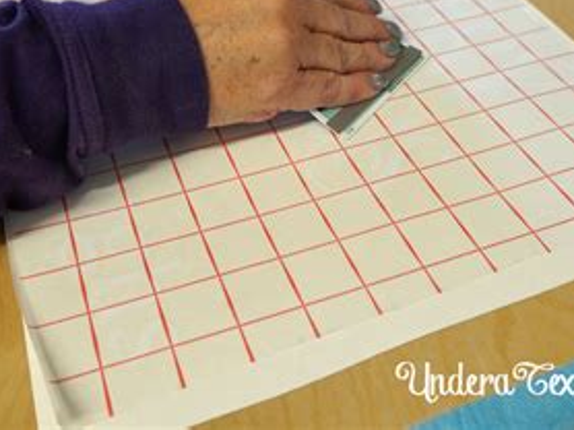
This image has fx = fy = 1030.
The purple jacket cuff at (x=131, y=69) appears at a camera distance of 605 mm.
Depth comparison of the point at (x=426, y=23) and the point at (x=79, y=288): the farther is the point at (x=426, y=23).
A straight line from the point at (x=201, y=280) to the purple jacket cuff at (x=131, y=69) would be 130 mm long.
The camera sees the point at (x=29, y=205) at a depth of 605 mm.
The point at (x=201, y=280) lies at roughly 573 mm from the camera.
